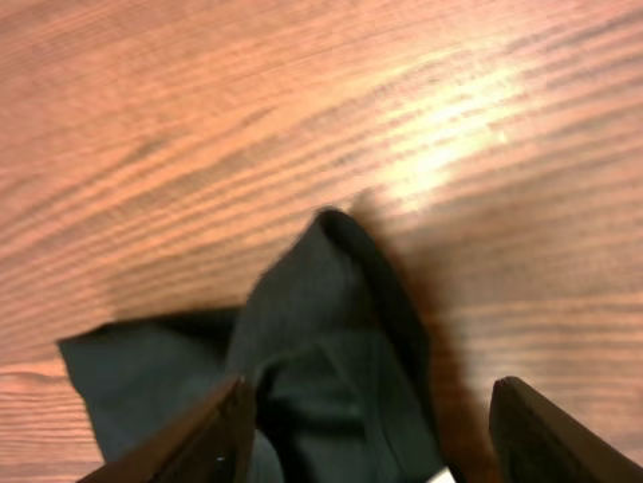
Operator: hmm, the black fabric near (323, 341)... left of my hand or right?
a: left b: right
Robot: a
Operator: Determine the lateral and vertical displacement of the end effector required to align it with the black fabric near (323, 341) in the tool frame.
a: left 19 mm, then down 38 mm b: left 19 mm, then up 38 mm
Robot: a
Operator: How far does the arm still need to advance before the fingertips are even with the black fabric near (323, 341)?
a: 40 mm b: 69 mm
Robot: b
